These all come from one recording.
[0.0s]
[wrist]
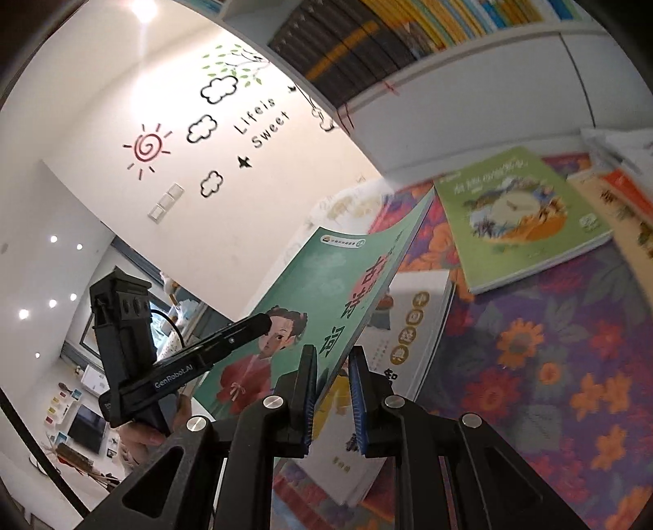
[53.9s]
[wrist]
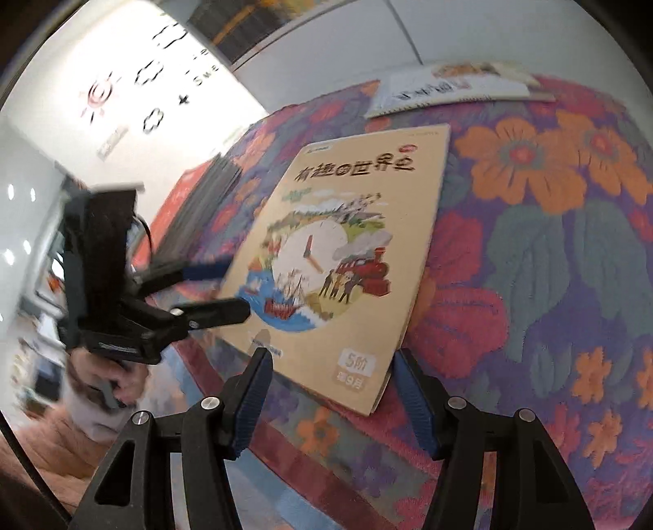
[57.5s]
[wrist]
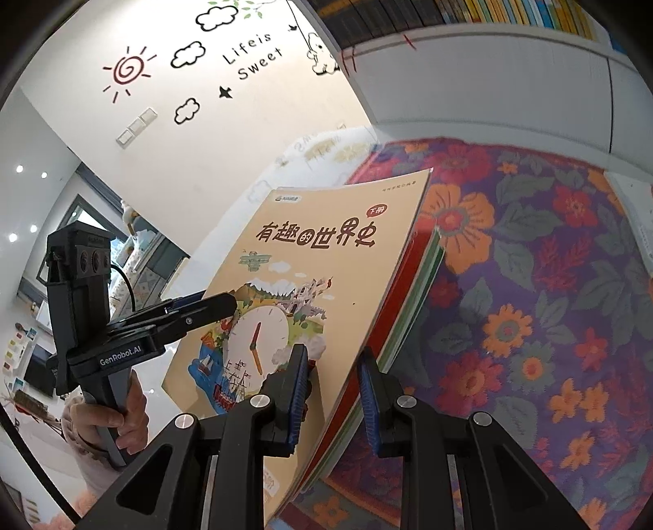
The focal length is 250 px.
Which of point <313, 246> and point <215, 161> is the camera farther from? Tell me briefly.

Point <215, 161>.

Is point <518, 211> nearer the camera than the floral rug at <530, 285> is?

no

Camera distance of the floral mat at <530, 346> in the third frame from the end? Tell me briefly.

About 0.134 m from the camera.

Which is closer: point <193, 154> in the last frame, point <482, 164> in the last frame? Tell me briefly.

Point <482, 164> in the last frame is the nearer one.

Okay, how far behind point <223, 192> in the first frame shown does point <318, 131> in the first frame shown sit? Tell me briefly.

Roughly 0.306 m.

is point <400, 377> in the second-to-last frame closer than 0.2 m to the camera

yes

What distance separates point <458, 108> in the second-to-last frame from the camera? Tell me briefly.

0.185 m, roughly.

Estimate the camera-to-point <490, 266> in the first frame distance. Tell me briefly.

Point <490, 266> in the first frame sits about 0.188 m away.

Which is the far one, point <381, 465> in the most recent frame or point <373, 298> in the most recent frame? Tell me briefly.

Point <381, 465> in the most recent frame is the farther one.

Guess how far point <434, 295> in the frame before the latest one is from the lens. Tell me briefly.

Estimated at 0.134 m.

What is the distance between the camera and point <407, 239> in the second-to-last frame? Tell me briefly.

It's 0.150 m away.

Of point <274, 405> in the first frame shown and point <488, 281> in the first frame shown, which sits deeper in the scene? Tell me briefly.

point <488, 281> in the first frame shown

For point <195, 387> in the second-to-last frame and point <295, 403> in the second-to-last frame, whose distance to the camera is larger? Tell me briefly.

Point <195, 387> in the second-to-last frame is further.

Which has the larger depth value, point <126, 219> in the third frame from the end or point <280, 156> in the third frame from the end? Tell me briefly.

The more distant is point <280, 156> in the third frame from the end.

